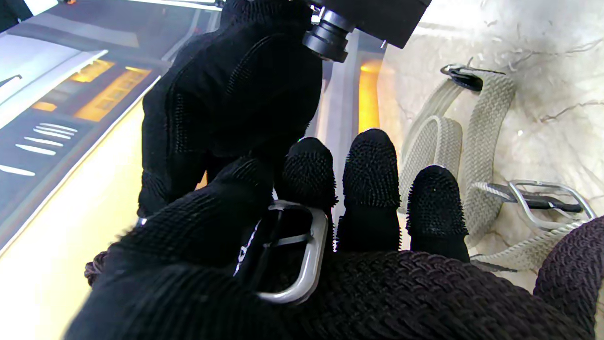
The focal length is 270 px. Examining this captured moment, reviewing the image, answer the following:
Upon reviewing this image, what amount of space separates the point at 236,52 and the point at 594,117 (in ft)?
0.757

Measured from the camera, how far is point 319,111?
2.470 ft

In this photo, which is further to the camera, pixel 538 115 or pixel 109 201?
pixel 109 201

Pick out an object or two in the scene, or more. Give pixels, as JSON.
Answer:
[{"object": "silver buckle", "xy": [294, 251]}, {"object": "strap", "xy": [432, 296]}]

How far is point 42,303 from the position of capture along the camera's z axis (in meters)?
0.374

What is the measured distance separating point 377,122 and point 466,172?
1.660 ft

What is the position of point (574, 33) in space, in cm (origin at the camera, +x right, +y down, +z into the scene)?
(20.3, -10.2, 20.4)

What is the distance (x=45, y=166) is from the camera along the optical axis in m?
0.507

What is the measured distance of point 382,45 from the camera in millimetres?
913

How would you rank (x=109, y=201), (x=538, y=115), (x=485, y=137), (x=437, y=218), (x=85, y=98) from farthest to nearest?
(x=85, y=98) → (x=109, y=201) → (x=485, y=137) → (x=538, y=115) → (x=437, y=218)

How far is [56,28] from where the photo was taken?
814 mm

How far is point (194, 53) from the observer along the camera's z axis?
4.50 inches

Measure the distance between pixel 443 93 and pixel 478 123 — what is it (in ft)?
0.338

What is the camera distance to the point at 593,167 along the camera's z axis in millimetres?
175

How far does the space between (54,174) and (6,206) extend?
0.086 m

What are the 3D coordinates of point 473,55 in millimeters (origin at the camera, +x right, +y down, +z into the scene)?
(210, -140, 337)

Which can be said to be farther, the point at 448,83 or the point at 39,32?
the point at 39,32

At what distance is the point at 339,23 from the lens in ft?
0.299
